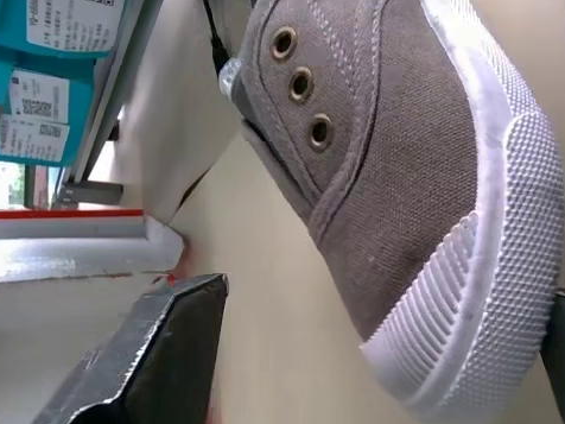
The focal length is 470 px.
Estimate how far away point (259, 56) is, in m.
0.130
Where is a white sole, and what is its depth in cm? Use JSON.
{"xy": [455, 348], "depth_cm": 9.3}
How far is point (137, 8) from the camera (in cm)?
30.1
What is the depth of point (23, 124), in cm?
37.8
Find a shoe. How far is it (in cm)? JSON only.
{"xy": [394, 122], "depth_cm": 10.7}
